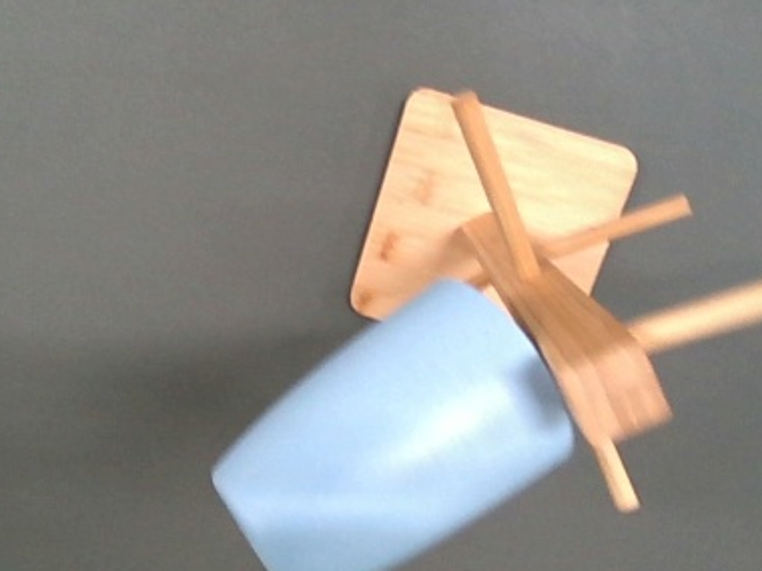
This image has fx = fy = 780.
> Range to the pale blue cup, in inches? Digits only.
9.5
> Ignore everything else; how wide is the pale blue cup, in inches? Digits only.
2.8
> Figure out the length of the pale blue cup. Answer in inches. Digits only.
4.2
